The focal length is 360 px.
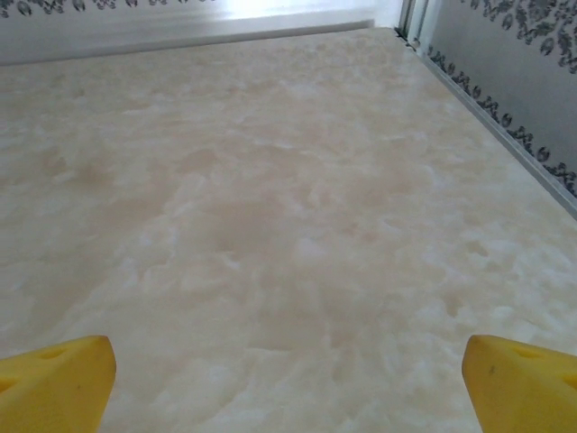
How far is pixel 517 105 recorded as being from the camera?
1.194 feet

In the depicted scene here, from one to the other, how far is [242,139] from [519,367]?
0.269 meters

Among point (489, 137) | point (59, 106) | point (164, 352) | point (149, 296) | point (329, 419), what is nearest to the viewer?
point (329, 419)

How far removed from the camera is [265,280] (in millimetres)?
215

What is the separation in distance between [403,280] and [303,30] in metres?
0.403

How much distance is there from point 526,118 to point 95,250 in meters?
0.407

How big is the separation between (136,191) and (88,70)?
0.221 meters

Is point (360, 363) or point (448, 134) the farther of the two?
point (448, 134)

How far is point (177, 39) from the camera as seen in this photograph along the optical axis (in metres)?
0.457

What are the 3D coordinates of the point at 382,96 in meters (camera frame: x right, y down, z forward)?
(0.093, -0.122, 0.349)

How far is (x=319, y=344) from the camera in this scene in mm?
189

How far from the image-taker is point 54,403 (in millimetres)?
71

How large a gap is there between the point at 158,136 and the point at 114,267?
136mm

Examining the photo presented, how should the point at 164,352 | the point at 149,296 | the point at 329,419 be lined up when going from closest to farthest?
the point at 329,419, the point at 164,352, the point at 149,296

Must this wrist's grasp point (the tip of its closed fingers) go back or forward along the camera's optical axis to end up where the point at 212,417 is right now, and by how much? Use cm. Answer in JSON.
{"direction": "forward", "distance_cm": 7.3}

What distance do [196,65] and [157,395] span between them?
345 millimetres

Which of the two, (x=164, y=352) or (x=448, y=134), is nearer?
(x=164, y=352)

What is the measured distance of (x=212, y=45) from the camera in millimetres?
429

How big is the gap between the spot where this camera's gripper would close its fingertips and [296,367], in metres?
0.096

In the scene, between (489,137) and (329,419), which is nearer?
(329,419)

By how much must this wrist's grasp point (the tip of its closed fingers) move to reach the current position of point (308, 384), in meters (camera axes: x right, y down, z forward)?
(0.009, 0.046, 0.082)

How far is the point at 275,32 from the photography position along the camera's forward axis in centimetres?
47.6

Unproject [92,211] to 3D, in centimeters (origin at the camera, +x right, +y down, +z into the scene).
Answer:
(-14.1, -0.6, 25.3)

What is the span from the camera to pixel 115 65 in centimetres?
39.9

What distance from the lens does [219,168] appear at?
282mm

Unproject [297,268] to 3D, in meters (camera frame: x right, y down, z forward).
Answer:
(0.005, 0.030, 0.220)

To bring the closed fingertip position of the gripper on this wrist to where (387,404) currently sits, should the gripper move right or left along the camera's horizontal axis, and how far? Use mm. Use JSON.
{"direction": "right", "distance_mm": 47}
